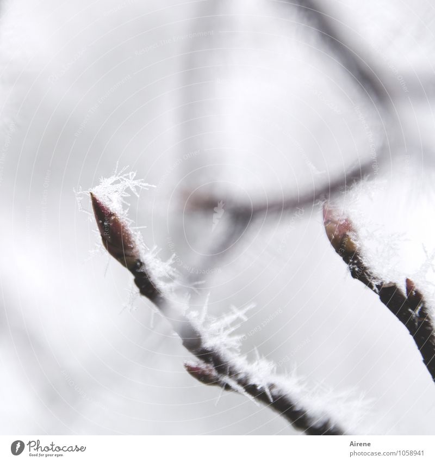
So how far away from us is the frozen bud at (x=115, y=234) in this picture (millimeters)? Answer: The frozen bud at (x=115, y=234) lies at roughly 61 millimeters from the camera.
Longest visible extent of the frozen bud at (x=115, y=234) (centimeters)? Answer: The real-world length of the frozen bud at (x=115, y=234) comes to approximately 1.1 centimeters.
